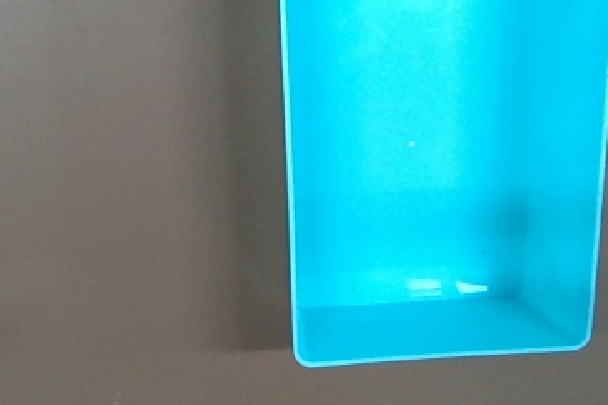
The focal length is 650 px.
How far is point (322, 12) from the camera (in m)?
0.558
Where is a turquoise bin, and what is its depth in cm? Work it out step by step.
Pixel: (448, 62)
Edge pixels: (288, 153), (606, 141)
Size in pixels = √((606 − 288)² + (153 − 141)²) = 318 px
Physical size ≈ 25.1 cm
Distance from the camera = focal length × physical size / size in pixels = 650 × 25.1 / 318 = 51.3 cm
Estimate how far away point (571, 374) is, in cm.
63.8
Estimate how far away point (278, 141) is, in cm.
58.4
